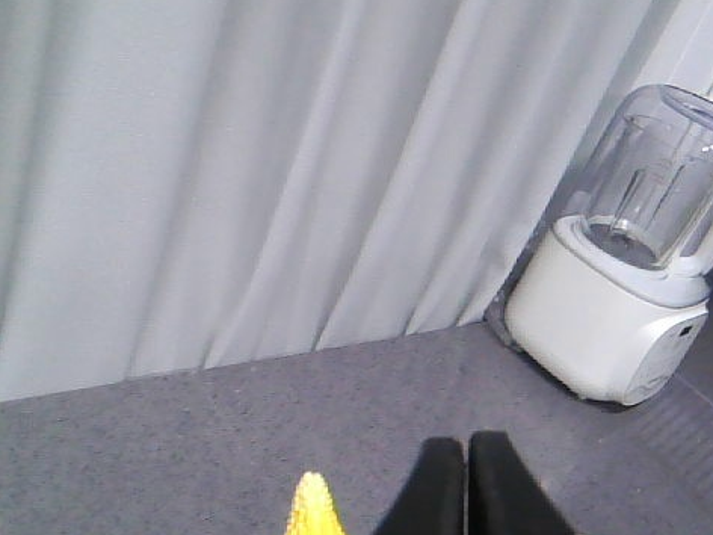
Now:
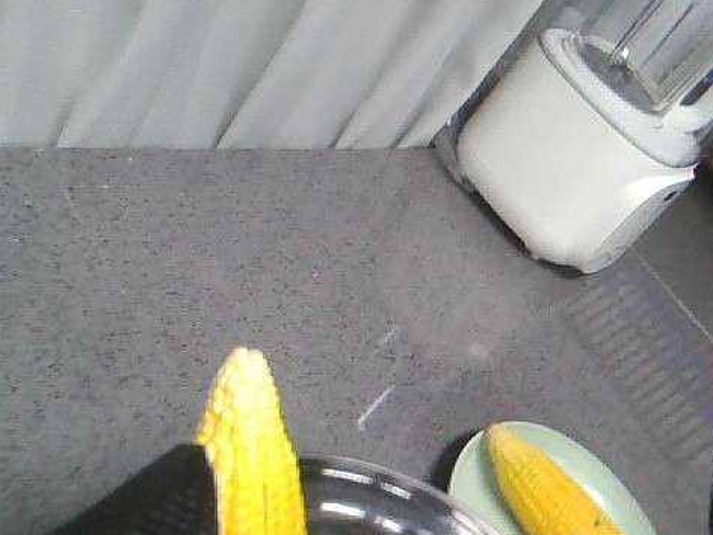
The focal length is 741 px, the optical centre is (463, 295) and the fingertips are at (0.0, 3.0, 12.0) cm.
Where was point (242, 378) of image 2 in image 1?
[309, 488]
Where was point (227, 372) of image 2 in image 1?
[300, 486]
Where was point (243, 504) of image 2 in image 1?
out of view
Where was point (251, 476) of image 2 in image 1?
out of view
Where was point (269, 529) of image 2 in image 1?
out of view
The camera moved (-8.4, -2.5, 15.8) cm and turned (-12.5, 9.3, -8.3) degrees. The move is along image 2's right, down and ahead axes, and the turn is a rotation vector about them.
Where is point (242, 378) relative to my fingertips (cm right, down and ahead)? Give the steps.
Match in image 1: (309, 488)
Lens distortion: small
With the camera's turn undone = (309, 488) rotated by (12.5, -9.3, 8.3) degrees = (169, 294)
Disparity in y = 294 − 378 = -84 px
Pixels from centre = 294 − 295 = -1 px
Depth = (focal length × move down − pixels from centre × move ahead) / disparity = (741 × (-2.5) − (-1) × 15.8) / (-84) = (-1852.5 − (-15.8)) / (-84) = -1836.7 / (-84) = 21.9 cm
Right of the camera = (x − centre x) × depth / focal length = (242 − 463) × 21.9 / 741 = -6.5 cm
Down from the camera = (y − centre y) × depth / focal length = (378 − 295) × 21.9 / 741 = 2.5 cm
Offset = (right, down, depth) − fingertips = (-6.5, 2.5, 21.9) − (0.0, 3.0, 12.0) = (-6.5, -0.5, 9.9) cm
Between the fingers? no
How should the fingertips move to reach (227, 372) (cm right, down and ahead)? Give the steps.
Match in image 1: (300, 486)
Lens distortion: small
With the camera's turn undone = (300, 486) rotated by (12.5, -9.3, 8.3) degrees = (160, 291)
Disparity in y = 291 − 372 = -81 px
Pixels from centre = 291 − 295 = -4 px
Depth = (focal length × move down − pixels from centre × move ahead) / disparity = (741 × (-2.5) − (-4) × 15.8) / (-81) = (-1852.5 − (-63.2)) / (-81) = -1789.3 / (-81) = 22.1 cm
Right of the camera = (x − centre x) × depth / focal length = (227 − 463) × 22.1 / 741 = -7.0 cm
Down from the camera = (y − centre y) × depth / focal length = (372 − 295) × 22.1 / 741 = 2.3 cm
Offset = (right, down, depth) − fingertips = (-7.0, 2.3, 22.1) − (0.0, 3.0, 12.0) = (-7.0, -0.7, 10.1) cm
Between the fingers? no
